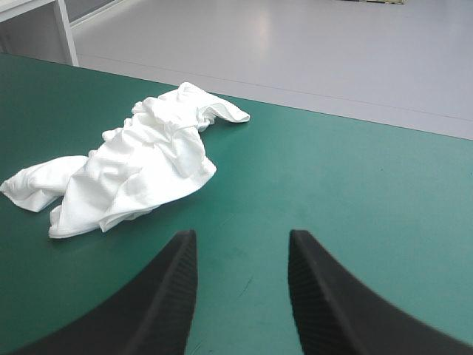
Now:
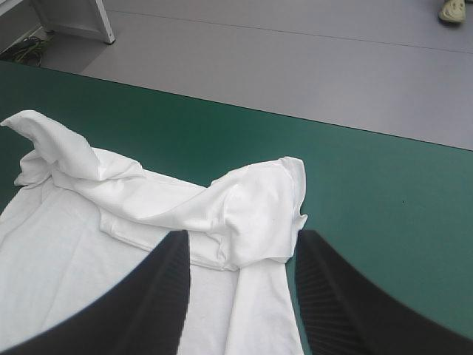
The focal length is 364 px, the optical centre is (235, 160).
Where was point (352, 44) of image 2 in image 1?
[310, 96]
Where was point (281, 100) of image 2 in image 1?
hidden
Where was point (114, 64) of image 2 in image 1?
hidden
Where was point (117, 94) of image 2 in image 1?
[93, 77]
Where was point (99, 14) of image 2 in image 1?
[67, 51]
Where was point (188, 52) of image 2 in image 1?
hidden
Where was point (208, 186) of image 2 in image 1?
hidden
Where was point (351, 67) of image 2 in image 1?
hidden
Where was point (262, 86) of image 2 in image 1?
hidden
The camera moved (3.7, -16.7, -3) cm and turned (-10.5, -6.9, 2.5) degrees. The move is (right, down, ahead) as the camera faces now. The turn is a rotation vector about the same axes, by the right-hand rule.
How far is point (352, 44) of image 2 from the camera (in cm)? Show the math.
Same point in image 1: (310, 96)
Lens distortion: small
With the camera's turn undone = (310, 96) rotated by (10.5, 6.9, -2.5) degrees = (358, 16)
Shift in y = 16 - 44 = -28 px
Pixels from centre = 16 - 160 = -144 px
Depth = (focal length × move down - pixels from centre × move ahead) / shift = (364 × (-16.7) - (-144) × (-3)) / (-28) = (-6078.8 - 432) / (-28) = -6510.8 / (-28) = 232.5 cm
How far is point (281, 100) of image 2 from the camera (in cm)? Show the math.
Same point in image 1: hidden, so can't triangulate
Depth ≈ 199.2 cm
